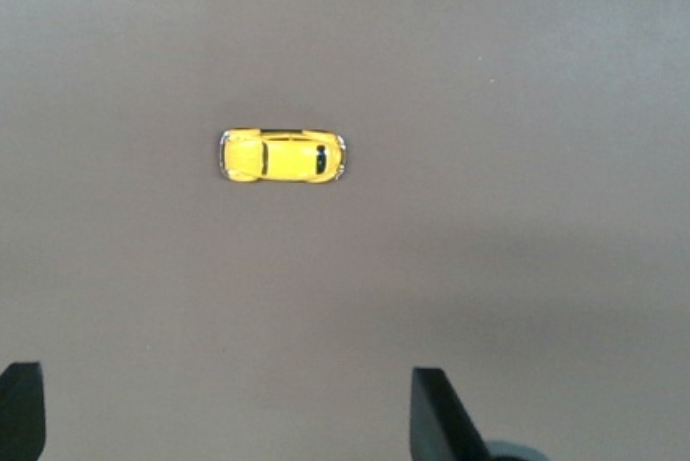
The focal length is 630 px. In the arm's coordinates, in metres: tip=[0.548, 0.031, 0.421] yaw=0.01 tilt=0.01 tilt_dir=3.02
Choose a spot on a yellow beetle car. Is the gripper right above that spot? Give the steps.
Yellow beetle car: pixel (254, 154)
Where the gripper would land: (262, 170)
Gap right in the image ≈ -0.006 m
Gap up in the image ≈ 0.014 m
Image right, in the arm's axes = (cos(yaw), sin(yaw)) = (cos(0.01), sin(0.01)) = (1.000, 0.010)
Image up, in the arm's axes = (-sin(yaw), cos(yaw)) = (-0.010, 1.000)
Move = gap right × image right + gap up × image up = -0.006 × (1.000, 0.010) + 0.014 × (-0.010, 1.000) = (-0.006, 0.014) m
Target = tip + move = (0.548, 0.031) + (-0.006, 0.014) = (0.542, 0.045) m
Distance to move = √((-0.006)² + 0.014²) = 0.015 m
Lined up (within 0.02 m)? 0.015 < 0.02, so yes
